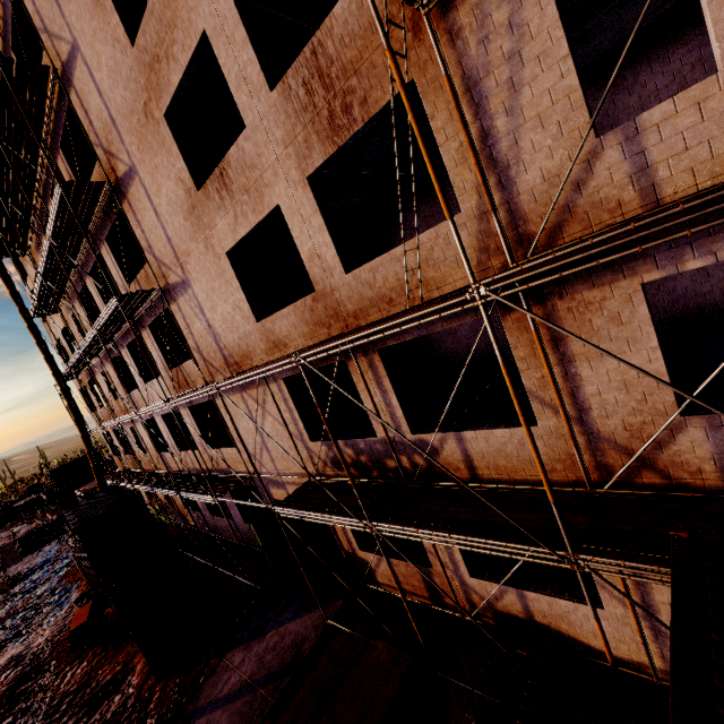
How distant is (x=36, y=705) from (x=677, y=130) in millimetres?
23800

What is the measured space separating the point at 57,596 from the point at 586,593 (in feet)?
97.4

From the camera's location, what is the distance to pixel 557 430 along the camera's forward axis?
6.36m

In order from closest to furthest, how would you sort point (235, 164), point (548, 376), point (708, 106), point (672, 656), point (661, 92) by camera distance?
point (672, 656), point (708, 106), point (548, 376), point (235, 164), point (661, 92)

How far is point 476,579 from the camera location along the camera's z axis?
8.94 metres

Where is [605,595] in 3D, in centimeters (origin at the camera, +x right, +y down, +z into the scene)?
(466, 446, 692)

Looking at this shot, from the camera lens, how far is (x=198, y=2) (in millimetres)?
7875

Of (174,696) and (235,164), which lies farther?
(174,696)

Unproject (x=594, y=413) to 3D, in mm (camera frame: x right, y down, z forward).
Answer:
(3775, 836, 5879)

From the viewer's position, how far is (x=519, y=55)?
485cm

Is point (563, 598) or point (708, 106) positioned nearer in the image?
point (708, 106)

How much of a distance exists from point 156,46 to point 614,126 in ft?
41.3

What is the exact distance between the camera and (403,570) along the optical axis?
422 inches

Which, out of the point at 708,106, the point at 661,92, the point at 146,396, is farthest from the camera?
the point at 146,396

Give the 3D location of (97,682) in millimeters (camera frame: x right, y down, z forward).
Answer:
(-9634, 11697, 13203)

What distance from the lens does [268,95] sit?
761 centimetres

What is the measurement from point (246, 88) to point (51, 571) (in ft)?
114

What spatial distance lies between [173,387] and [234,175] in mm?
10644

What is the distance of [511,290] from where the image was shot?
4.29 m

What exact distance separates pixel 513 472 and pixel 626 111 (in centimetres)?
1062

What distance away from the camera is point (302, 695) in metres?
8.73

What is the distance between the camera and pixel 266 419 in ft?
41.1

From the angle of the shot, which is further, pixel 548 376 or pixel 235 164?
pixel 235 164
